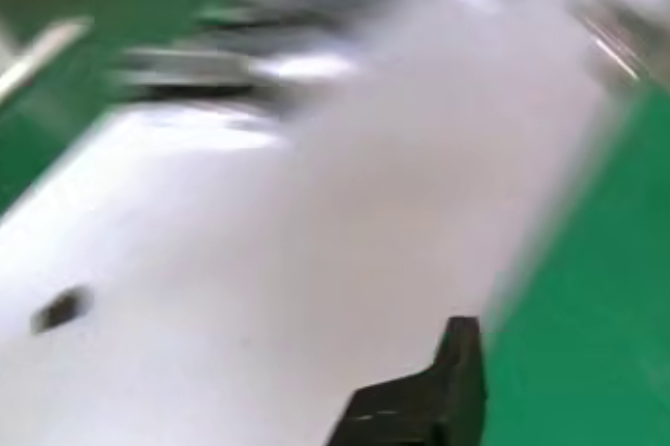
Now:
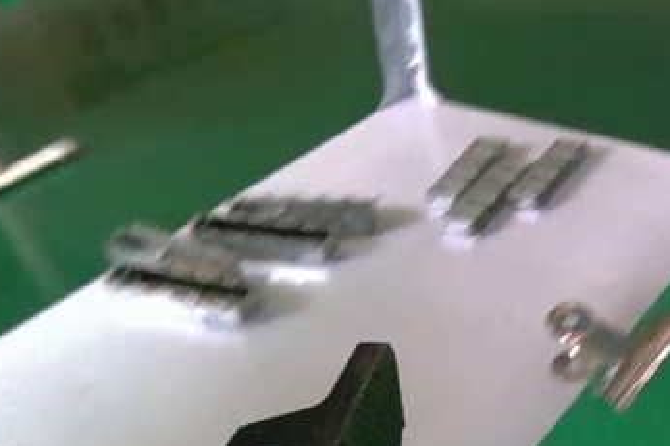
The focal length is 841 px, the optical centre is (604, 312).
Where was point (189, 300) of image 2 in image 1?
[217, 107]
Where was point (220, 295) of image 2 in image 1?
[247, 95]
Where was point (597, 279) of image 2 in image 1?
[632, 1]
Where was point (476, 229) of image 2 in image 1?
out of view
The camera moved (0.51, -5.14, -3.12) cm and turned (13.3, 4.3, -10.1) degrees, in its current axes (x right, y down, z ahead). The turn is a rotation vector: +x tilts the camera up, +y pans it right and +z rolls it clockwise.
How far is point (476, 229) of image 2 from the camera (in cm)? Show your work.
Same point in image 1: out of view, so can't triangulate
Estimated depth ≈ 71.5 cm
